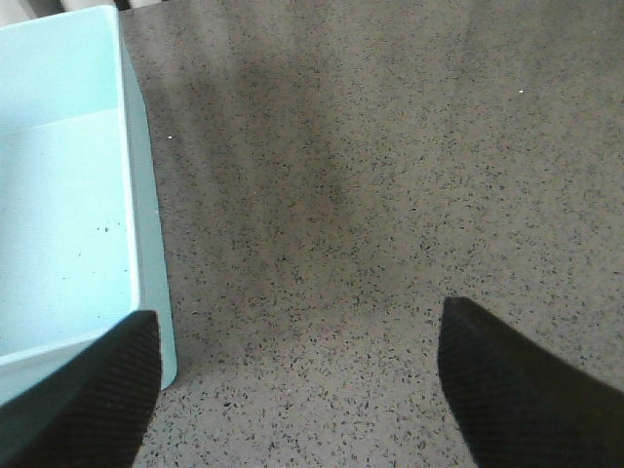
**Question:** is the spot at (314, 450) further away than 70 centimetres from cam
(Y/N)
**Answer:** N

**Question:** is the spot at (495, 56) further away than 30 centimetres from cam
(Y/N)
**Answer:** Y

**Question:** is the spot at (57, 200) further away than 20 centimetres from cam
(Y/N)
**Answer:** Y

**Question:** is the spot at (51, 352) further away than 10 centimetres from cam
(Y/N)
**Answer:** Y

